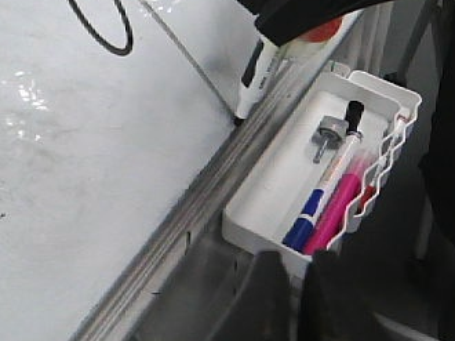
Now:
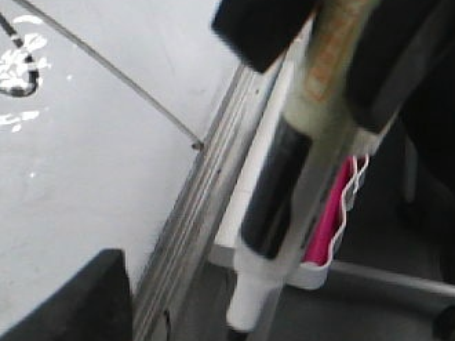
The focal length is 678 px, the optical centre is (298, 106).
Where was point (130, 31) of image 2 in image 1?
[203, 27]
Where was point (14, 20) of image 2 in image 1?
[125, 1]
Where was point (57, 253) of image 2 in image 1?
[121, 169]
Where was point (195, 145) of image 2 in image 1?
[234, 121]
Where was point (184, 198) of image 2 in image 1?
[217, 158]
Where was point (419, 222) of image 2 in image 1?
[429, 284]
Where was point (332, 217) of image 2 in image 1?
[335, 223]
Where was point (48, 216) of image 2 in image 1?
[120, 141]
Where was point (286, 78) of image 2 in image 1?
[315, 90]
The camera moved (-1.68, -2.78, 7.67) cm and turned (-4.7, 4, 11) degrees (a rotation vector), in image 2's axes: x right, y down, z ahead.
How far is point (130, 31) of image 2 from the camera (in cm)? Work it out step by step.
Same point in image 1: (203, 27)
Lens distortion: small
With the camera's turn undone = (203, 27) rotated by (4.7, -4, -11) degrees = (134, -6)
Shift in y = -6 - 31 = -37 px
Pixels from centre = -6 - 106 = -112 px
Depth = (focal length * move down - pixels from centre * move ahead) / shift = (678 * (-2.78) - (-112) * 7.67) / (-37) = (-1884.84 - (-859.04)) / (-37) = -1025.8 / (-37) = 27.7 cm
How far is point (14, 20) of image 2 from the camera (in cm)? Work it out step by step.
Same point in image 1: (125, 1)
Lens distortion: small
With the camera's turn undone = (125, 1) rotated by (4.7, -4, -11) degrees = (48, -18)
Shift in y = -18 - 20 = -38 px
Pixels from centre = -18 - 106 = -124 px
Depth = (focal length * move down - pixels from centre * move ahead) / shift = (678 * (-2.78) - (-124) * 7.67) / (-38) = (-1884.84 - (-951.08)) / (-38) = -933.76 / (-38) = 24.6 cm
